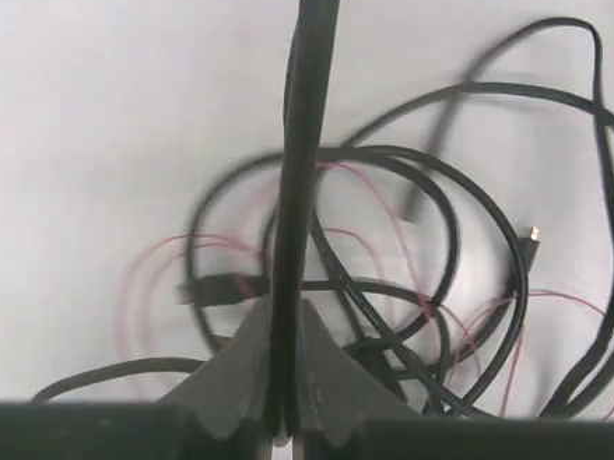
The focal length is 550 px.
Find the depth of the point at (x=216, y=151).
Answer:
31.5 centimetres
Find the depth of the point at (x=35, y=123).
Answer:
32.1 centimetres
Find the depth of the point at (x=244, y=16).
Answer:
32.2 centimetres
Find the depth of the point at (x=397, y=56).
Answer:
31.6 centimetres
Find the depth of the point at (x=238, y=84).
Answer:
31.9 centimetres
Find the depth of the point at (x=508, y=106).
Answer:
31.0 centimetres
